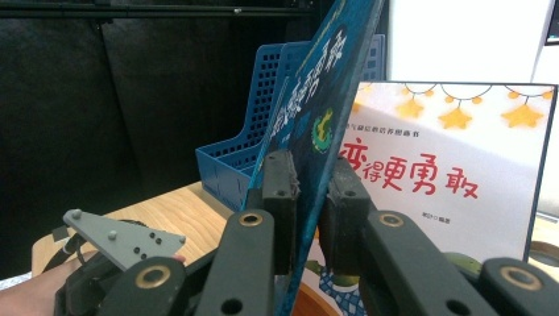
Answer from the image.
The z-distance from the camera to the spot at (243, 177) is 44.6 centimeters.
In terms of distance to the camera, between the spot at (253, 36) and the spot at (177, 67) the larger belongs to the spot at (253, 36).
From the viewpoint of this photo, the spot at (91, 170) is 109.1 centimeters away.
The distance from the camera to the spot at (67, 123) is 101.2 centimeters.
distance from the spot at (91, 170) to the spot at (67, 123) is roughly 19.3 centimeters
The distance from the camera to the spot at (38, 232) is 101.9 centimeters.
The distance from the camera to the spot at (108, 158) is 112.1 centimeters.
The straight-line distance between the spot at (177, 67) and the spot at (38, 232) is 80.2 centimeters.
